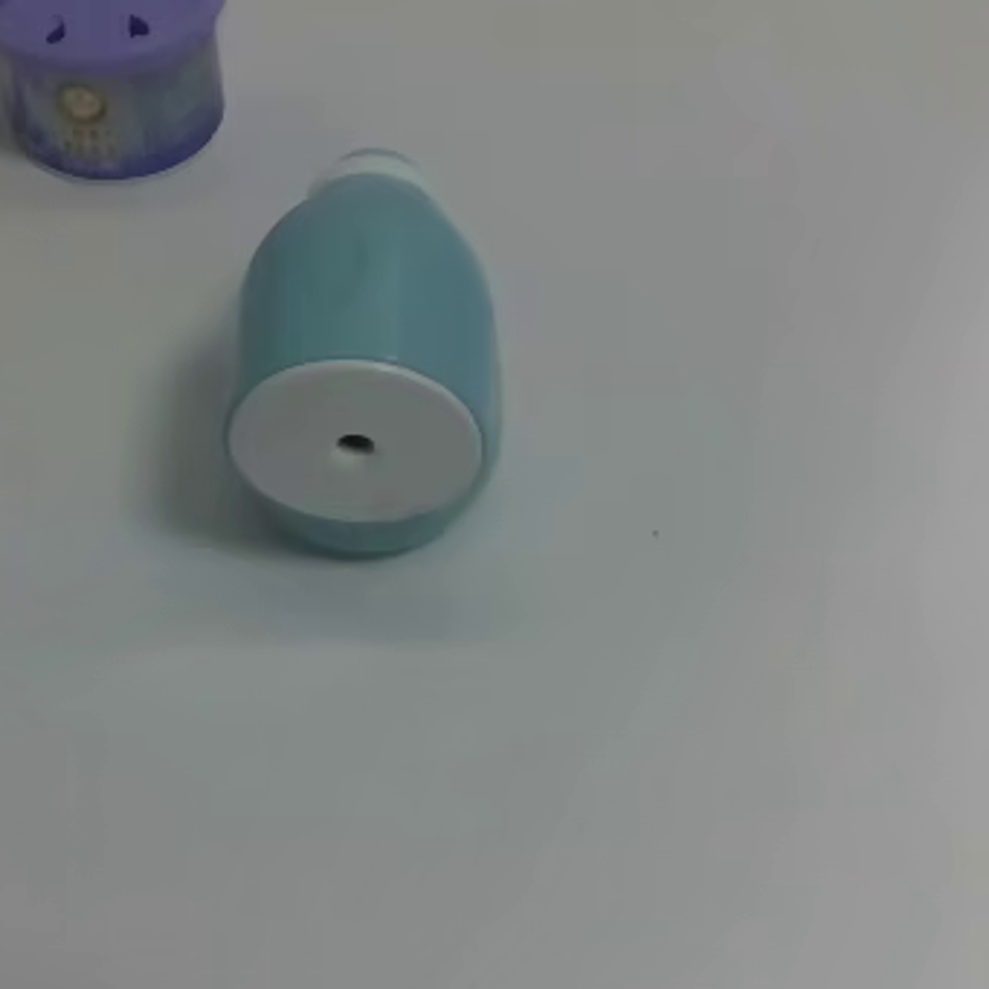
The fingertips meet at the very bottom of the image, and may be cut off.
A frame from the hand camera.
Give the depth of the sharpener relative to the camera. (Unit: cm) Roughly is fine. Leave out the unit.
39

